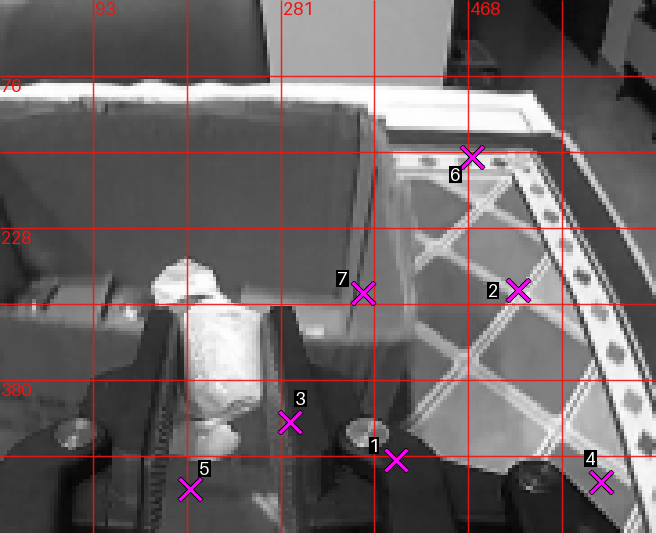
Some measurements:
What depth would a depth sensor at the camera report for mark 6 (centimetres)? 52.9
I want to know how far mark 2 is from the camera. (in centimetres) 40.6
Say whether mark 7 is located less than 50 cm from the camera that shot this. Yes
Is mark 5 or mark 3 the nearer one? mark 3
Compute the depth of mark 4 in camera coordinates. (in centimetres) 29.7
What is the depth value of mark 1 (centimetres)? 7.5
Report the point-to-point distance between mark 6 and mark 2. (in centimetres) 17.2
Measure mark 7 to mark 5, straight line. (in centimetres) 13.8
